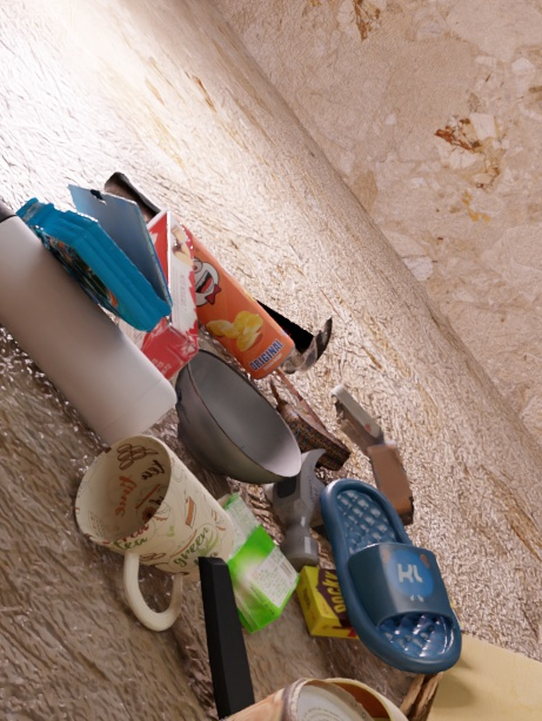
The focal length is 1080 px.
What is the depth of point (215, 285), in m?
1.179
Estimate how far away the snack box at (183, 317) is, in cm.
103.7
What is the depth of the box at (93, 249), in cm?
87.3
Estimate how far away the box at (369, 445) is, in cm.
120.0
